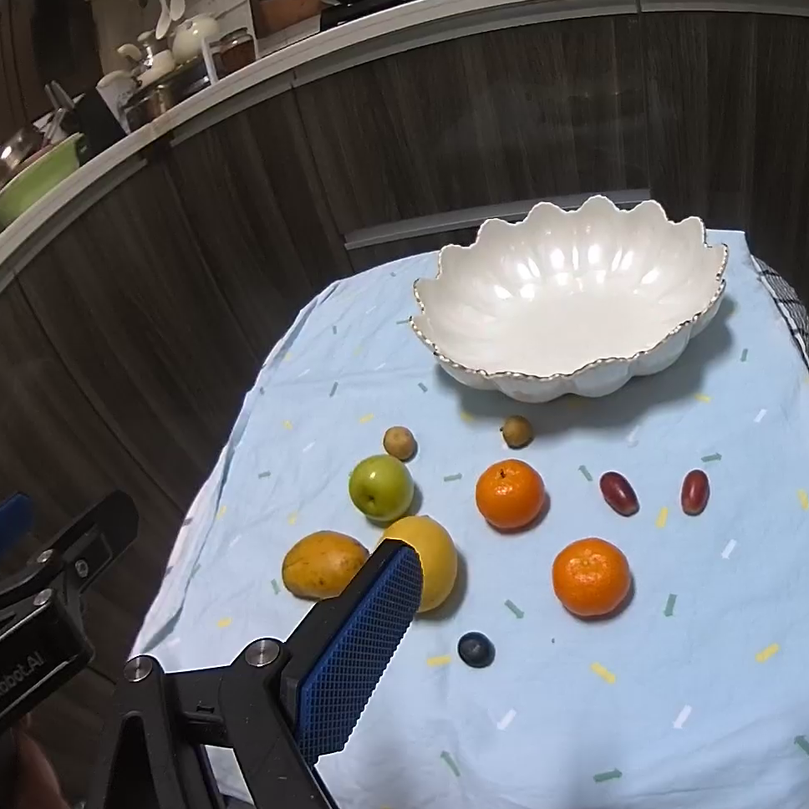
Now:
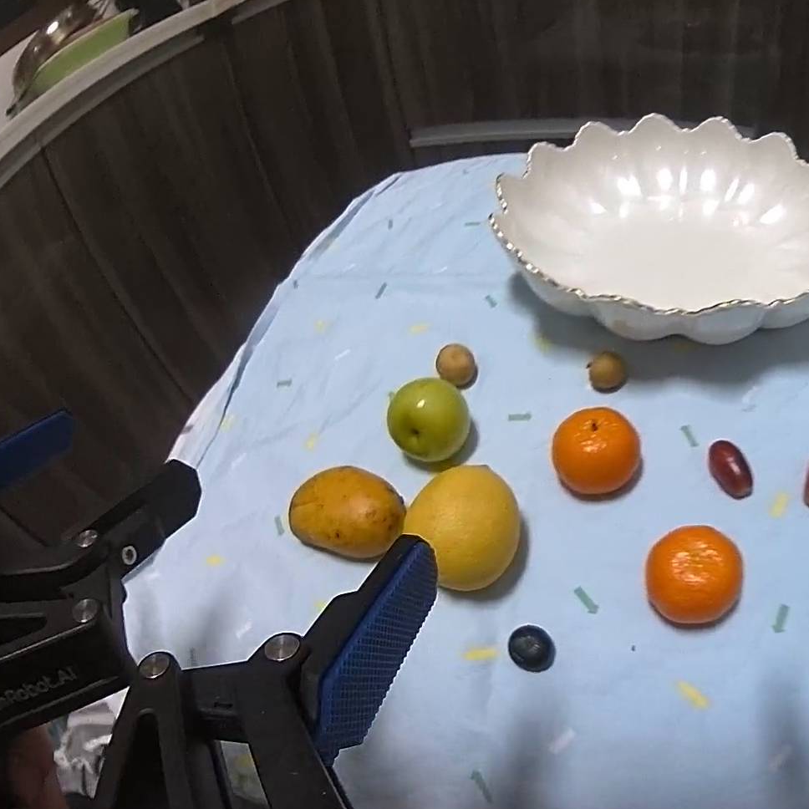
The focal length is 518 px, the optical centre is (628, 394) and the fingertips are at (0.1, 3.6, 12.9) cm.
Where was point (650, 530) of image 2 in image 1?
[559, 550]
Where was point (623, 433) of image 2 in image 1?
[527, 476]
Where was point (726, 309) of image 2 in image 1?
[595, 367]
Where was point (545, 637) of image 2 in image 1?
[485, 640]
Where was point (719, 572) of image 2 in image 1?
[603, 570]
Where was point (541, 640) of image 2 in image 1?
[481, 642]
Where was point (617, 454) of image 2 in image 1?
[523, 493]
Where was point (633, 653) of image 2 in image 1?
[553, 645]
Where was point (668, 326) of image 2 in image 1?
[555, 388]
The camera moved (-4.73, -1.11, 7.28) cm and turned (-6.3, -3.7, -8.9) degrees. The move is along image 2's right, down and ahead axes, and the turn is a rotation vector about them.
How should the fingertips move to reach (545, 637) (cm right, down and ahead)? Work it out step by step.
Match in image 1: (485, 640)
Lens distortion: too large to triangulate
Estimated depth ≈ 21.6 cm
Right of the camera ≈ -3.8 cm
Down from the camera ≈ 11.1 cm
From the fingertips = (right, down, depth) - fingertips = (-3.8, 11.1, 21.6) - (0.1, 3.6, 12.9) = (-3.9, 7.5, 8.7) cm
Between the fingers? no
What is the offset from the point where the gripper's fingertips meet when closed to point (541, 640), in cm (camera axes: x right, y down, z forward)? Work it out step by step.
Match in image 1: (481, 642)
Lens distortion: too large to triangulate
Estimated depth ≈ 21.4 cm
Right of the camera ≈ -4.0 cm
Down from the camera ≈ 11.2 cm
From the fingertips = (right, down, depth) - fingertips = (-4.0, 11.2, 21.4) - (0.1, 3.6, 12.9) = (-4.1, 7.6, 8.5) cm
Between the fingers? no
